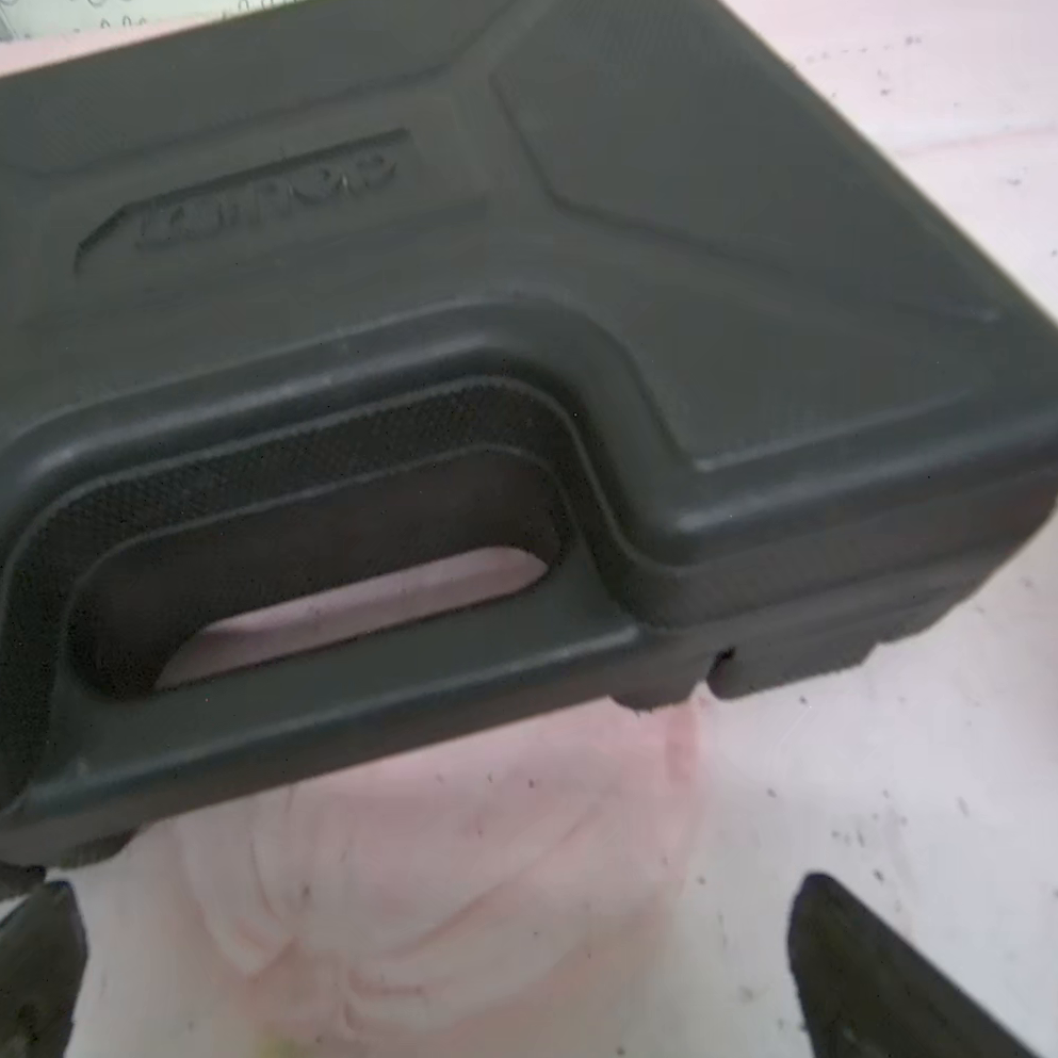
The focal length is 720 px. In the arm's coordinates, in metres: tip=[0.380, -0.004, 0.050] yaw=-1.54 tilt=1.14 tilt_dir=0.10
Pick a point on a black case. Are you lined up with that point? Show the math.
Black case: pixel (313, 391)
Where the gripper would land if it went straight down: (467, 962)
Offset right in the image ~ -0.016 m
Offset up in the image ~ 0.067 m
Image right, in the arm's axes = (cos(yaw), sin(yaw)) = (cos(-1.54), sin(-1.54)) = (0.031, -1.000)
Image up, in the arm's axes = (-sin(yaw), cos(yaw)) = (1.000, 0.031)
Move = offset right * image right + offset up * image up = -0.016 * (0.031, -1.000) + 0.067 * (1.000, 0.031) = (0.067, 0.018) m
Goal = tip + move = (0.380, -0.004) + (0.067, 0.018) = (0.447, 0.014) m
Distance to move = sqrt(0.067**2 + 0.018**2) = 0.069 m
Lined up (within 0.02 m)? 0.069 >= 0.02, so no
